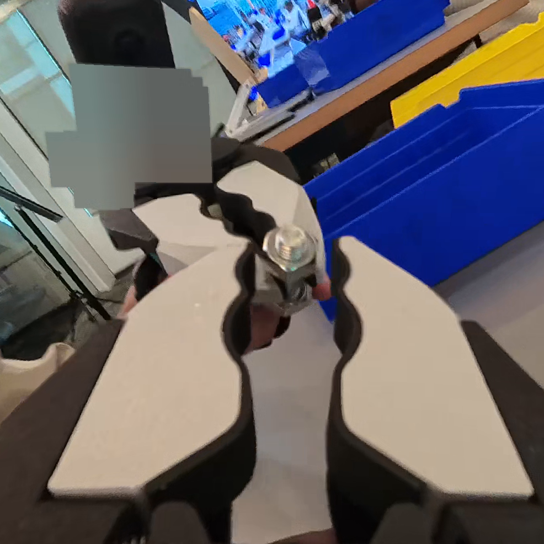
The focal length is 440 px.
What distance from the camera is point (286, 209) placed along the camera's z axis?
0.565 ft

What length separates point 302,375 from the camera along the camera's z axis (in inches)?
15.91

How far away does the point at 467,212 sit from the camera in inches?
14.91

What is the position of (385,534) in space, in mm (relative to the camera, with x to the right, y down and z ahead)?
(15, 34, 56)

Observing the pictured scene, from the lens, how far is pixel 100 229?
5.102 m

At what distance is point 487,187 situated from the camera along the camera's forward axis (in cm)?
37.2

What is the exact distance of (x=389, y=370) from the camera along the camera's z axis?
0.263 feet

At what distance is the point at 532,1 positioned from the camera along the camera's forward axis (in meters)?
1.112

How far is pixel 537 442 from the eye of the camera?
6.6 centimetres

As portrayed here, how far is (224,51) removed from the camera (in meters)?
1.219
